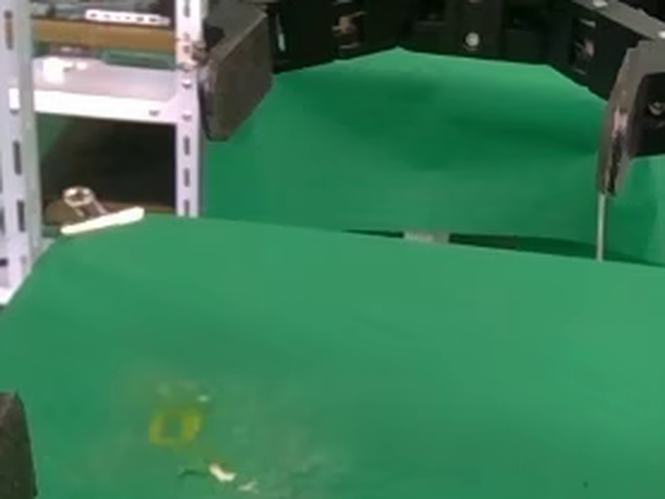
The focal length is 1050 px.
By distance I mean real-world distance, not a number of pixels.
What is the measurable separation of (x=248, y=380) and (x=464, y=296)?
0.20 metres

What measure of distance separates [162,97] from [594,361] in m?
0.76

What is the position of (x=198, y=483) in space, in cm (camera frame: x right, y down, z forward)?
(-7.5, 13.1, 57.1)

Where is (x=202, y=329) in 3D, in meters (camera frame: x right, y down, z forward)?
(-0.089, 0.055, 0.707)

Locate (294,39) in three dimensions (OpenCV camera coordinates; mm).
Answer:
(-12, -60, 311)

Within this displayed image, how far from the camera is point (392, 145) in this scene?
4.132ft

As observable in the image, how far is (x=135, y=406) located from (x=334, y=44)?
366mm

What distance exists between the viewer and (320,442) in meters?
0.61

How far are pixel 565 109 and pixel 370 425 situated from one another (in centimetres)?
68.2

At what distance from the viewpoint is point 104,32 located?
1.40 meters

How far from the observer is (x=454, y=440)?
62.6 cm

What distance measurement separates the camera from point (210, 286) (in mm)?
758

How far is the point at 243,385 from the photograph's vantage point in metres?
0.66

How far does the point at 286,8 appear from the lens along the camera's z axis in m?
0.30

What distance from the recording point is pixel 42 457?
578 mm

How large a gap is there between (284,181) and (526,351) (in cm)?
63.0

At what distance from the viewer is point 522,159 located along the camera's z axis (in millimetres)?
1245
